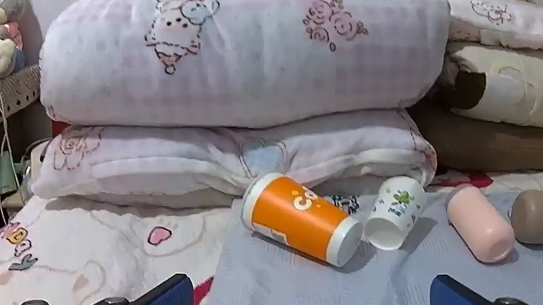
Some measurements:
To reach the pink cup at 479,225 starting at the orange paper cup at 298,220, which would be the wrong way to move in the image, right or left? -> Left.
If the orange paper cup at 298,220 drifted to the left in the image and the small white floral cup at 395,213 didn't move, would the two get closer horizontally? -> No.
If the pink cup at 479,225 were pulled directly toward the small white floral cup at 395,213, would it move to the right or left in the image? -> Left.
